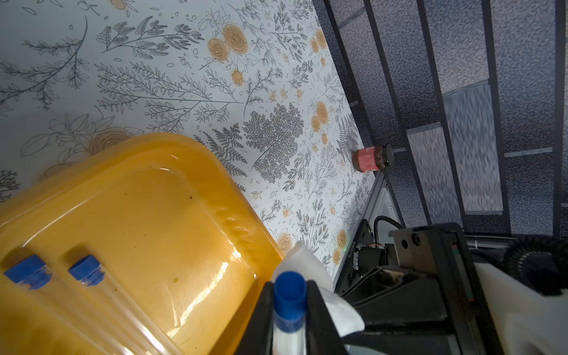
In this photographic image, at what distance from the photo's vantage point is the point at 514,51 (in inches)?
14.83

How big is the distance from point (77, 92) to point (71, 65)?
2.1 cm

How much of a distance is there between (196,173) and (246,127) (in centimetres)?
11.3

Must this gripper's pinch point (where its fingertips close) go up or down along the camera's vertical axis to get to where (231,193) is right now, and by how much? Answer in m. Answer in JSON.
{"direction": "up", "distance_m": 0.035}

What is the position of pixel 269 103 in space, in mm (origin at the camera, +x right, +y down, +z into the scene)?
(-29, -113, 328)

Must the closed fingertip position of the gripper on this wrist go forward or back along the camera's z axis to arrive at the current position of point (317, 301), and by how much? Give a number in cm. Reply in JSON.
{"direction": "back", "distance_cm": 1.7}

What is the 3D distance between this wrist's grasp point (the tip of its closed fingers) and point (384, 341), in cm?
7.7

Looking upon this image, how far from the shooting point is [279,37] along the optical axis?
0.36 metres

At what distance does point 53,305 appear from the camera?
14.4cm

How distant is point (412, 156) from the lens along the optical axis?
58.5 cm

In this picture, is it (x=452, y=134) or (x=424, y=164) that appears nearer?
(x=452, y=134)

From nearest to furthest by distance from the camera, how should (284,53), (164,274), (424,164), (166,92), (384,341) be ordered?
(384,341), (164,274), (166,92), (284,53), (424,164)

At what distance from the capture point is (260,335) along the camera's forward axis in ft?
0.21

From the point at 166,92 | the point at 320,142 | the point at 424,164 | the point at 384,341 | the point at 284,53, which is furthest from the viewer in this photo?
the point at 424,164

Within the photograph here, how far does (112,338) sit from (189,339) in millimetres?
69

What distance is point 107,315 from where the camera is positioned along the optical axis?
16.4cm

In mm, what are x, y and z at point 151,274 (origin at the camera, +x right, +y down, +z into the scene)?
(-130, 88, 190)

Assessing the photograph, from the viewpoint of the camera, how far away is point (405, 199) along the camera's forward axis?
67.9 centimetres

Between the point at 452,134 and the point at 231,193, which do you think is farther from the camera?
the point at 452,134

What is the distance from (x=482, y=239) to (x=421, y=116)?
0.41 m

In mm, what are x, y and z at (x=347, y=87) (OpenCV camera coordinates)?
(173, -237, 568)

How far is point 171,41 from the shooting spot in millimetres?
228

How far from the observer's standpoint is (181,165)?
205 mm

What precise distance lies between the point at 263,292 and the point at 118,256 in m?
0.17

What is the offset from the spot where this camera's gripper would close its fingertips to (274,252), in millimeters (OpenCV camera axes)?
(-14, 28, 125)

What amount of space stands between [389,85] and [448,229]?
488 mm

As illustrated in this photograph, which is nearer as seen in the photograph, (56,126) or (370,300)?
(370,300)
